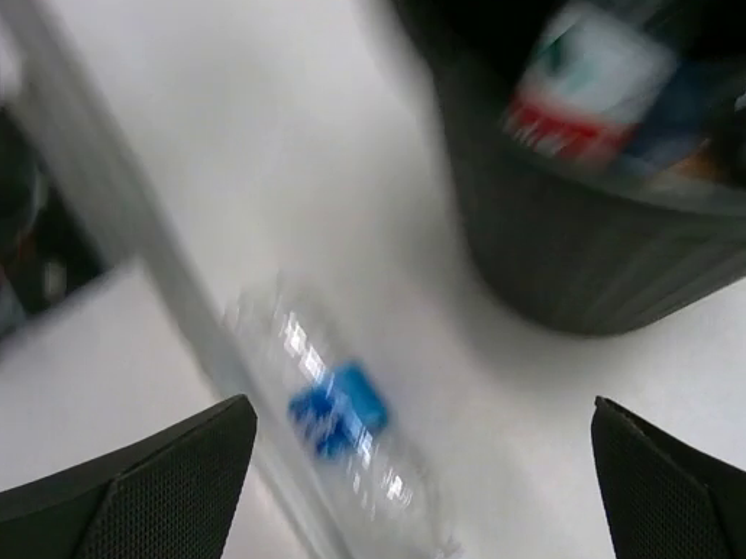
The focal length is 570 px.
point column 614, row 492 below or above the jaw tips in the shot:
Below.
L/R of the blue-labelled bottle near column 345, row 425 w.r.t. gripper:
Left.
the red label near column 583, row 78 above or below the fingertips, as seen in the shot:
Above.
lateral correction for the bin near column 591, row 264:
Right.
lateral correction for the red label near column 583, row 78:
Right.
